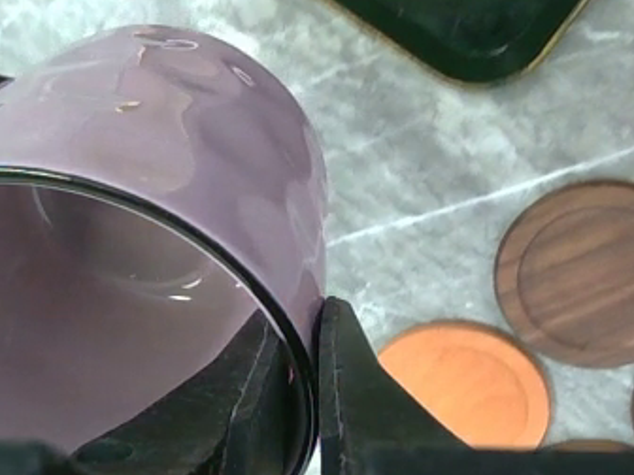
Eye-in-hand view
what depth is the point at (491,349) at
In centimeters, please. Roughly 34.6 cm.
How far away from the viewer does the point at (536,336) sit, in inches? Roughly 13.3 in.
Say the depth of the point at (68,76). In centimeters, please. Roughly 13.8 cm.
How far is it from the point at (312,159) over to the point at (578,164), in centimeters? Roughly 18.5 cm.
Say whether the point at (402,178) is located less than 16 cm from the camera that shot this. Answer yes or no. No.
